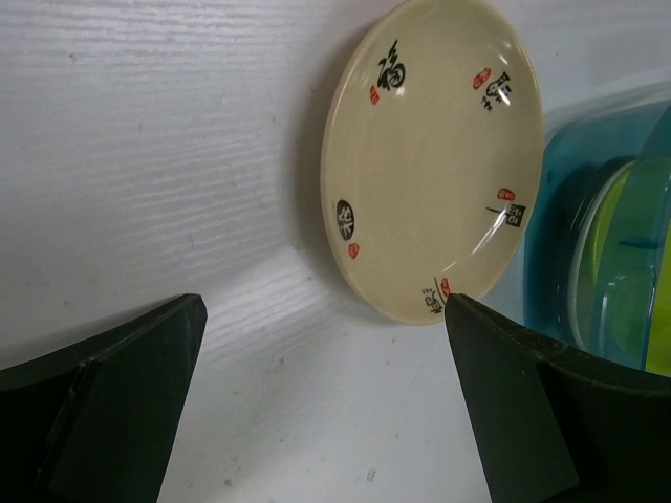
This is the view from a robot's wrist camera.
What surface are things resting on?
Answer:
A pale, wood-grain surface
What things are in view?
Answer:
A plate, a blue translucent container with items inside, gripper fingers
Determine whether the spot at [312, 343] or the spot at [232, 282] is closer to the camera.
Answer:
The spot at [232, 282].
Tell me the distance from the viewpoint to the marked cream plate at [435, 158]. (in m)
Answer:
0.206 meters.
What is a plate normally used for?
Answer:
Serving or holding food
